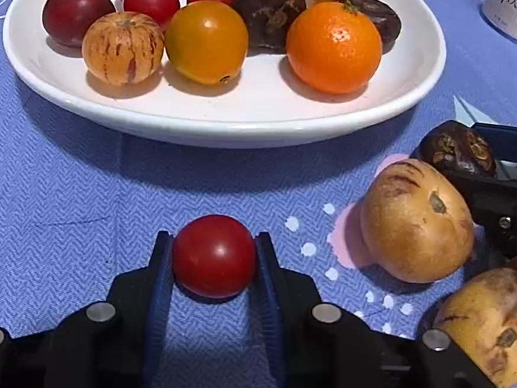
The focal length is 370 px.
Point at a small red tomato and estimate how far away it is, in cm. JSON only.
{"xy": [213, 255], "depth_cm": 10.6}
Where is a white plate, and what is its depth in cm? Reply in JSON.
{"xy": [408, 97], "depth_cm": 12.7}
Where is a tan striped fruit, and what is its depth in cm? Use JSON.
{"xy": [416, 227], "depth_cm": 10.2}
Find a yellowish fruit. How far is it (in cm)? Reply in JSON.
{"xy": [494, 325], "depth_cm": 7.7}
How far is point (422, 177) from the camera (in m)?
0.113
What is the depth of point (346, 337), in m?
0.066
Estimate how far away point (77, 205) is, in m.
0.138
